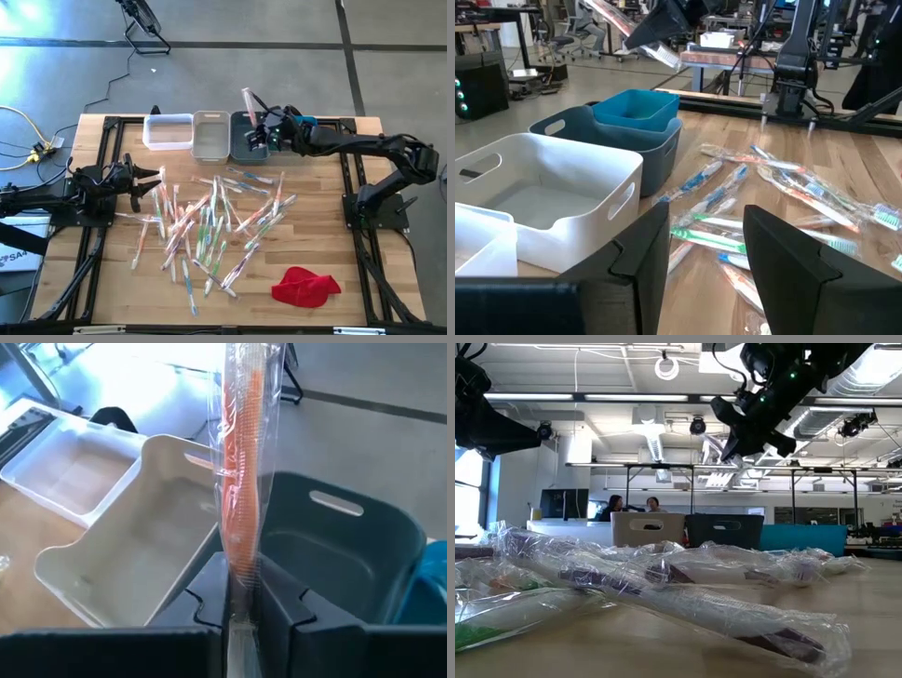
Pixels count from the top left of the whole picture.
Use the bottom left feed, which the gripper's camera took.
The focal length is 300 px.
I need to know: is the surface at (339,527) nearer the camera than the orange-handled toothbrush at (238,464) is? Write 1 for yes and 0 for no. 0
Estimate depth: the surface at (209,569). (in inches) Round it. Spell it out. three inches
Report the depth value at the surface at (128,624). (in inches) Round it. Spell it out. twelve inches
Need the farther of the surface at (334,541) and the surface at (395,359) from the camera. the surface at (395,359)
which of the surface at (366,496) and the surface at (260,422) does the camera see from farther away the surface at (366,496)
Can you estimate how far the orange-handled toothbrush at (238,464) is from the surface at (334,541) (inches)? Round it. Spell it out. ten inches
